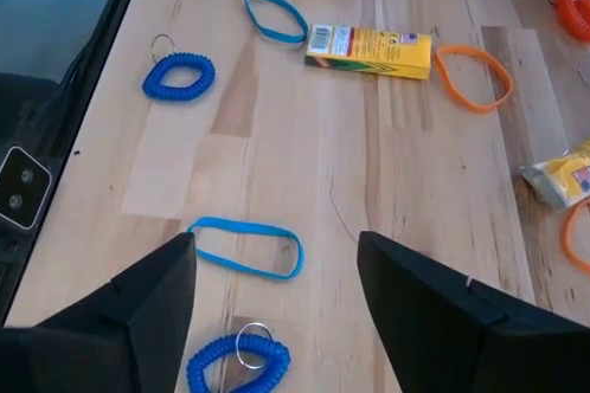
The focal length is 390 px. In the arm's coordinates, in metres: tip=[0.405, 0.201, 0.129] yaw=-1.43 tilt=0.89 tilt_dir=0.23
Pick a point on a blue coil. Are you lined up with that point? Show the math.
Blue coil: at (160, 91)
Spot straight below the gripper: (291, 326)
Offset right in the picture ≈ -0.092 m
Offset up in the picture ≈ 0.171 m
Picture right, in the arm's axes = (cos(yaw), sin(yaw)) = (cos(-1.43), sin(-1.43)) = (0.140, -0.990)
Picture up, in the arm's axes = (-sin(yaw), cos(yaw)) = (0.990, 0.140)
Move = offset right * picture right + offset up * picture up = -0.092 * (0.140, -0.990) + 0.171 * (0.990, 0.140) = (0.156, 0.115) m
New position = tip + move = (0.405, 0.201) + (0.156, 0.115) = (0.561, 0.316) m
Distance to move = sqrt(0.156^2 + 0.115^2) = 0.194 m
Lined up (within 0.02 m)? 0.194 >= 0.02, so no
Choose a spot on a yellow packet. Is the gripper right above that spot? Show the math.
Yellow packet: at (574, 175)
Spot straight below the gripper: (291, 326)
Offset right in the picture ≈ 0.179 m
Offset up in the picture ≈ 0.083 m
Picture right, in the arm's axes = (cos(yaw), sin(yaw)) = (cos(-1.43), sin(-1.43)) = (0.140, -0.990)
Picture up, in the arm's axes = (-sin(yaw), cos(yaw)) = (0.990, 0.140)
Move = offset right * picture right + offset up * picture up = 0.179 * (0.140, -0.990) + 0.083 * (0.990, 0.140) = (0.107, -0.166) m
New position = tip + move = (0.405, 0.201) + (0.107, -0.166) = (0.512, 0.035) m
Distance to move = sqrt(0.107^2 + (-0.166)^2) = 0.197 m
Lined up (within 0.02 m)? 0.197 >= 0.02, so no
